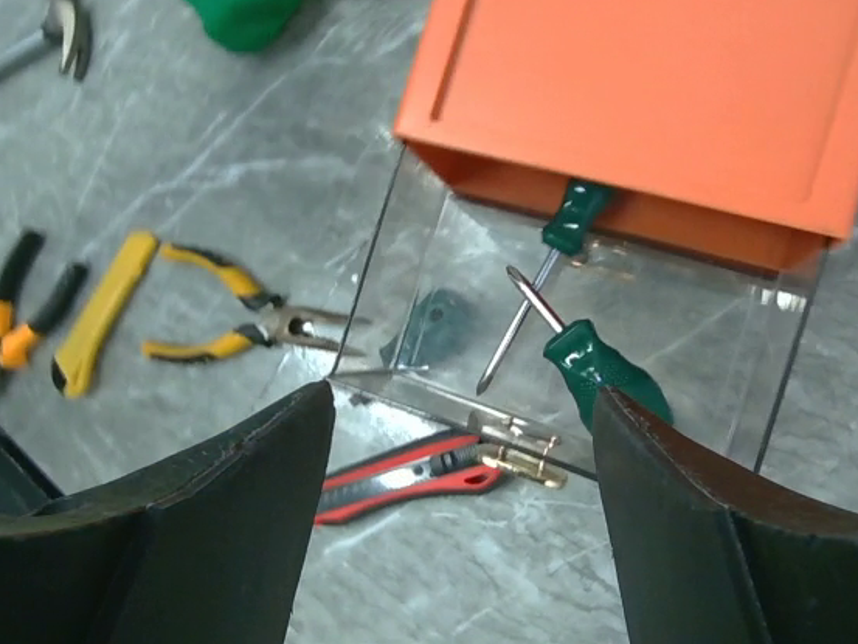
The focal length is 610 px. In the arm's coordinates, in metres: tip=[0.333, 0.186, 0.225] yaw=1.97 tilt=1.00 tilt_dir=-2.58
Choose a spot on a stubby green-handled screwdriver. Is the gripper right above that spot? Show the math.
Stubby green-handled screwdriver: at (590, 367)
Where the gripper would land: (565, 391)
Gap right in the image ≈ 0.023 m
Gap up in the image ≈ 0.010 m
Image right, in the arm's axes = (cos(yaw), sin(yaw)) = (cos(1.97), sin(1.97)) = (-0.389, 0.921)
Image up, in the arm's axes = (-sin(yaw), cos(yaw)) = (-0.921, -0.389)
Move = gap right × image right + gap up × image up = 0.023 × (-0.389, 0.921) + 0.010 × (-0.921, -0.389) = (-0.018, 0.017) m
Goal = tip + move = (0.333, 0.186) + (-0.018, 0.017) = (0.315, 0.203) m
Length of the move = √((-0.018)² + 0.017²) = 0.025 m
Lined up (within 0.02 m)? 0.025 ≥ 0.02, so no
